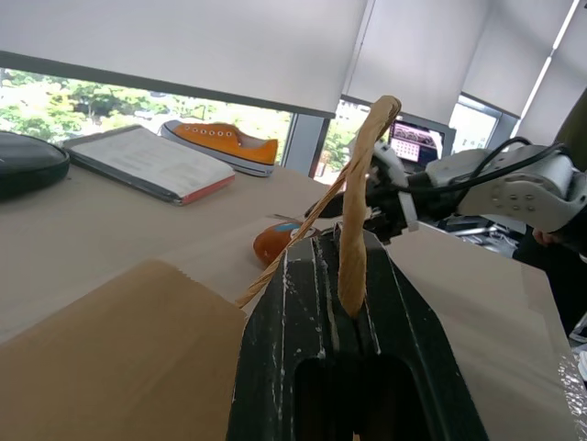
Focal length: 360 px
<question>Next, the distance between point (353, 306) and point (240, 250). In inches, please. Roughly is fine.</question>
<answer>around 14 inches</answer>
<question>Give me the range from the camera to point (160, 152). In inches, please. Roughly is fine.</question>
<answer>around 23 inches</answer>
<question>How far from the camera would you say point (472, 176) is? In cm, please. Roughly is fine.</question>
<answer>around 32 centimeters</answer>
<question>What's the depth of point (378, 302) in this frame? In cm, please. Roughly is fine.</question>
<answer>around 6 centimeters</answer>
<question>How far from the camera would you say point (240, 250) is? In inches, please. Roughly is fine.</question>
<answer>around 17 inches</answer>
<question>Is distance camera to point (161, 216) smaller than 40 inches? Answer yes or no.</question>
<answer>yes</answer>
